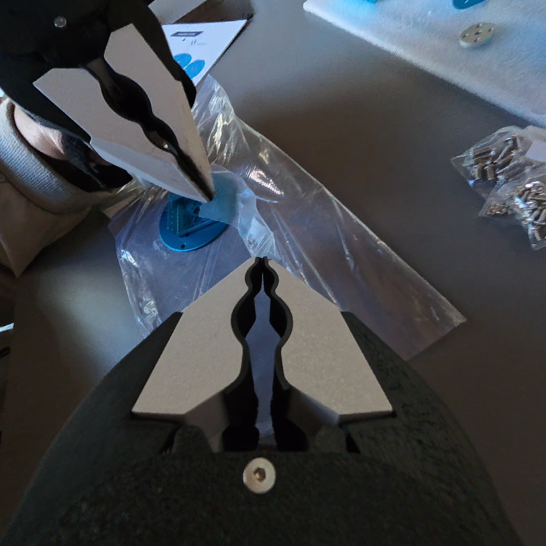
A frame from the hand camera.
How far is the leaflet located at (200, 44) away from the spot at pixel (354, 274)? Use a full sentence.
The distance from the leaflet located at (200, 44) to the spot at pixel (354, 274) is 15.9 inches.
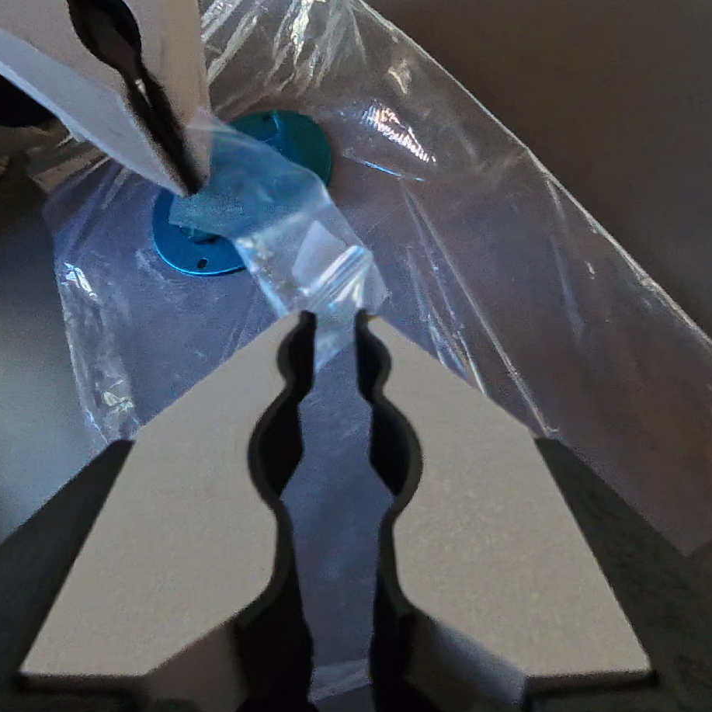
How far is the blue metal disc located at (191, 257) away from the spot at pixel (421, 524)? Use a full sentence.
The distance from the blue metal disc located at (191, 257) to the spot at pixel (421, 524) is 7.4 inches.
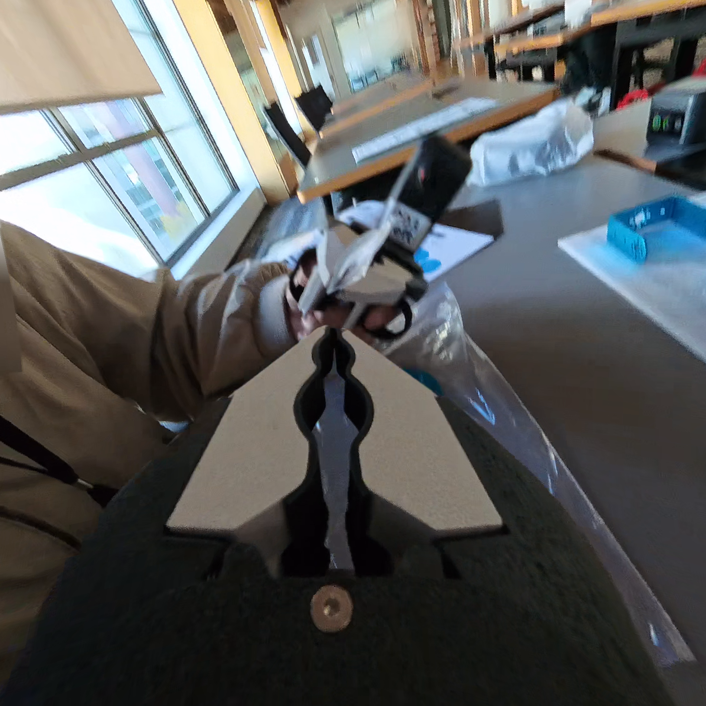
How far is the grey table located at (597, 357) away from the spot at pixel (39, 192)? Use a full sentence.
The distance from the grey table located at (597, 357) to the spot at pixel (39, 192) is 111.1 inches.
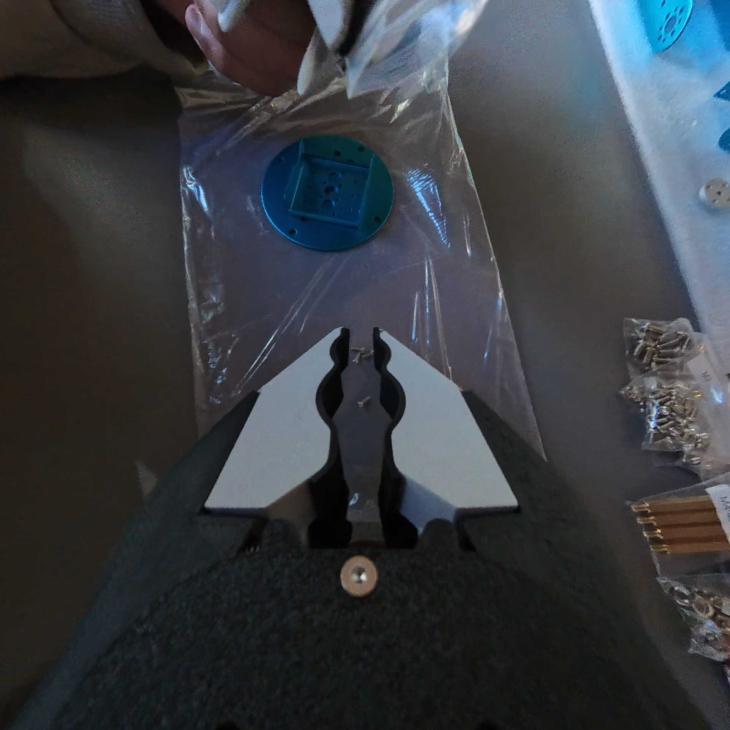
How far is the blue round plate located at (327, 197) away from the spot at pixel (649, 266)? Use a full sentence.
The distance from the blue round plate located at (327, 197) to the spot at pixel (649, 266) is 7.9 inches.
